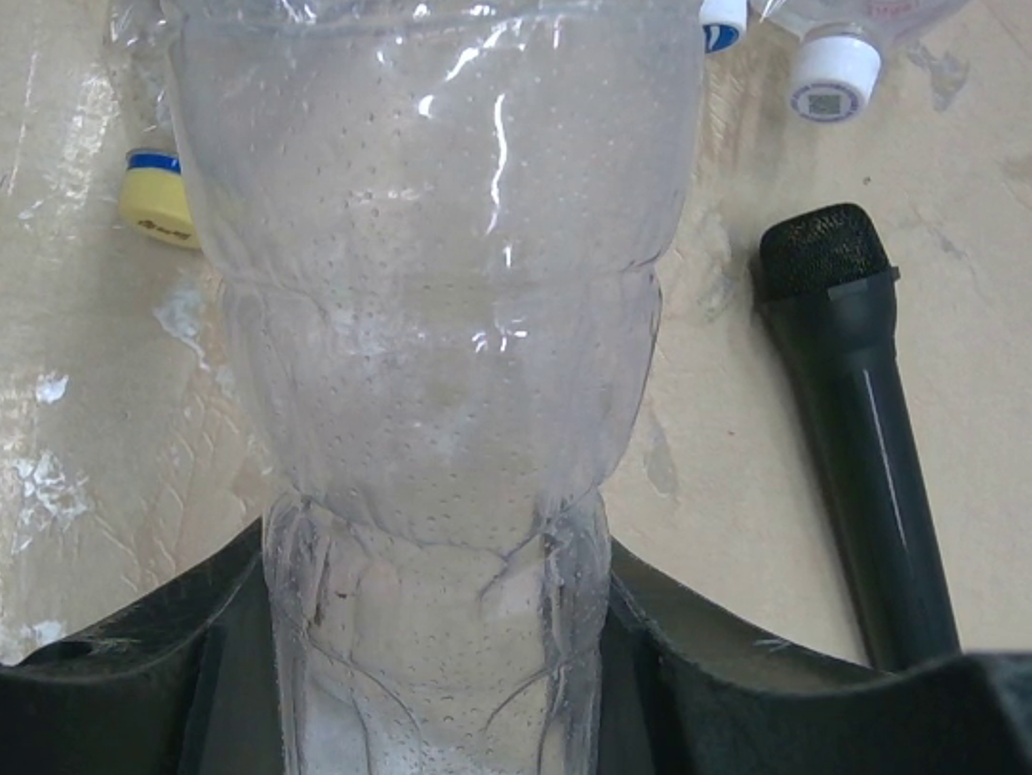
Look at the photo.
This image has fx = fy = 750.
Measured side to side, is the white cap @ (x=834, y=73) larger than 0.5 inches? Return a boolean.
true
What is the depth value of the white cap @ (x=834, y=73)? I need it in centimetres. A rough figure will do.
The white cap @ (x=834, y=73) sits about 27 centimetres away.
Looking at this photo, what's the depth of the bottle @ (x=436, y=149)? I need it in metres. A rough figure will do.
0.06 metres.
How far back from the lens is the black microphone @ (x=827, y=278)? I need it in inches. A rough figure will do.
The depth is 11 inches.
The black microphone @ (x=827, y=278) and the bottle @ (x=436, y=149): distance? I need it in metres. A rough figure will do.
Approximately 0.26 metres.
